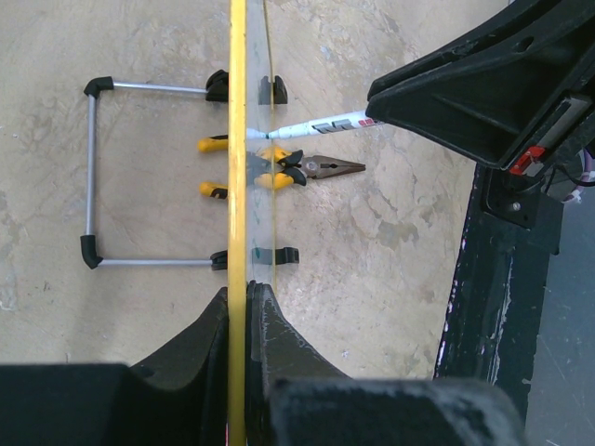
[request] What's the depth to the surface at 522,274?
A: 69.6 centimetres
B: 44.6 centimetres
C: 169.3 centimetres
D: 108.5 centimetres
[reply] B
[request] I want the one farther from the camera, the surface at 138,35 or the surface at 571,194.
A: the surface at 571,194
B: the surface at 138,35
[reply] A
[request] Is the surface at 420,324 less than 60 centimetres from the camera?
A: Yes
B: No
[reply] A
